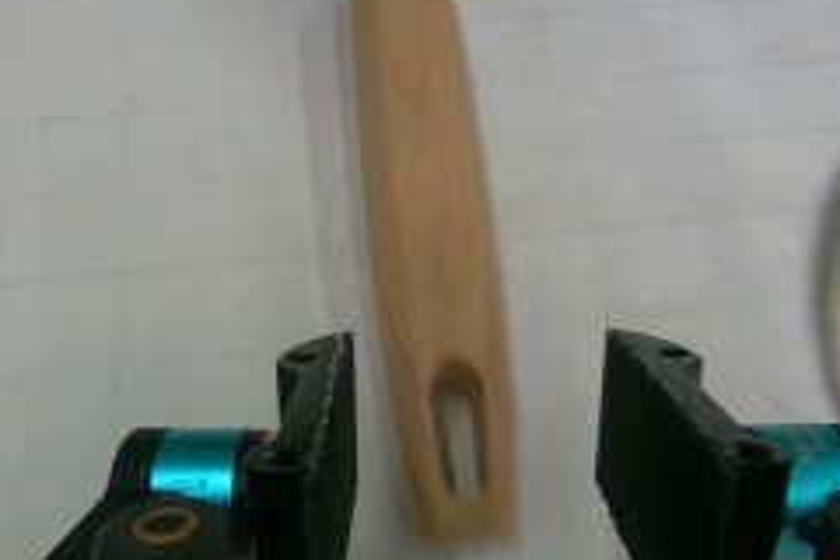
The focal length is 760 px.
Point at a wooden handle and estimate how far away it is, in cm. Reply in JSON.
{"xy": [435, 267], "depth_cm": 13.0}
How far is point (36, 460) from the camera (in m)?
0.133
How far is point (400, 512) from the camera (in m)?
0.130
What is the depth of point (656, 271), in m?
0.149
